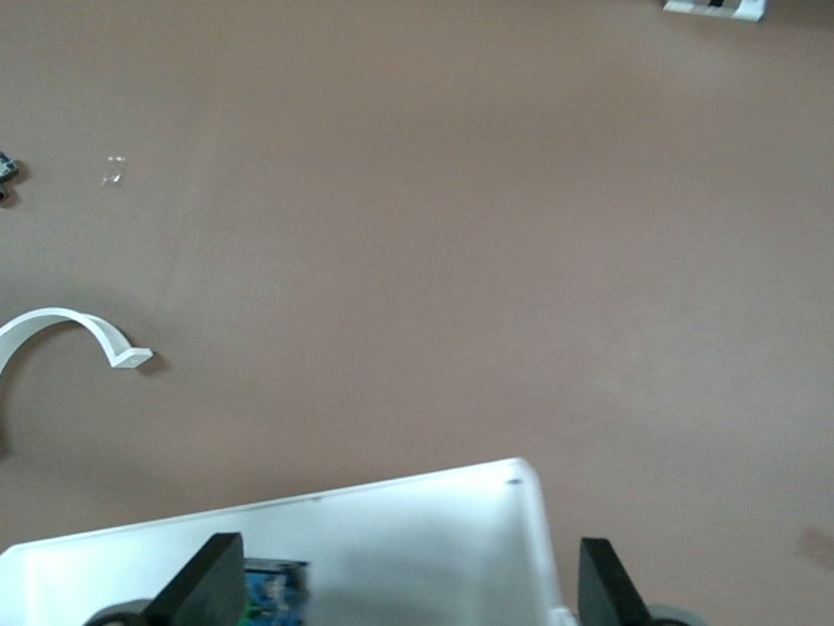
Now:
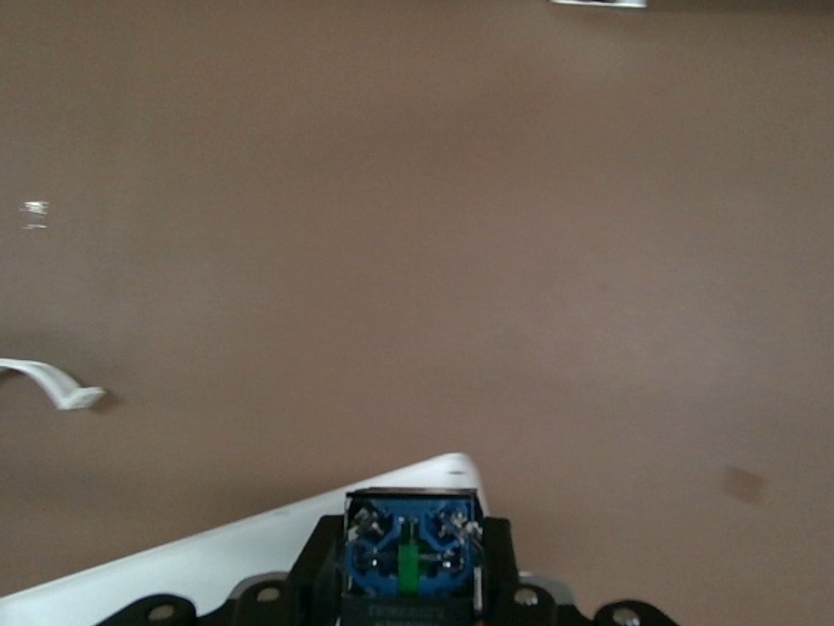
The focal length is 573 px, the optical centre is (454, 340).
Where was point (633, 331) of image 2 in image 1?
[711, 361]
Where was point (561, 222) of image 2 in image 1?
[644, 235]
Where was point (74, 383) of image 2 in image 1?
[126, 342]
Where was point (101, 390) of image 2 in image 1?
[150, 352]
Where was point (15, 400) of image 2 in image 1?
[69, 352]
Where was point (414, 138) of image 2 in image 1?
[498, 133]
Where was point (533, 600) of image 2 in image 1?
on the gripper
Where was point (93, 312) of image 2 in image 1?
[155, 273]
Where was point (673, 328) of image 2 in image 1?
[756, 363]
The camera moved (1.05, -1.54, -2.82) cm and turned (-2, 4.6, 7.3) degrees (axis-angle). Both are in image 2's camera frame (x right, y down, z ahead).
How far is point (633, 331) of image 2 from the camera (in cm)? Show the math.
In image 1: (711, 361)
Lens distortion: small
Without the rotation = (711, 361) rotated by (2, -4.6, -7.3) degrees = (657, 312)
Parallax in x = 657 - 633 = 24 px
Pixels from centre = 657 - 454 = 203 px
Depth = (focal length * move right - pixels from centre * move ahead) / parallax = (573 * 1.05 - 203 * (-2.82)) / 24 = (601.65 - (-572.46)) / 24 = 1174.11 / 24 = 48.9 cm
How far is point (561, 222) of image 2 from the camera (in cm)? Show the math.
In image 1: (644, 235)
Lens distortion: small
Without the rotation = (644, 235) rotated by (2, -4.6, -7.3) degrees = (580, 197)
Parallax in y = 197 - 222 = -25 px
Pixels from centre = 197 - 340 = -143 px
Depth = (focal length * move down - pixels from centre * move ahead) / parallax = (573 * (-1.54) - (-143) * (-2.82)) / (-25) = (-882.42 - 403.26) / (-25) = -1285.68 / (-25) = 51.4 cm
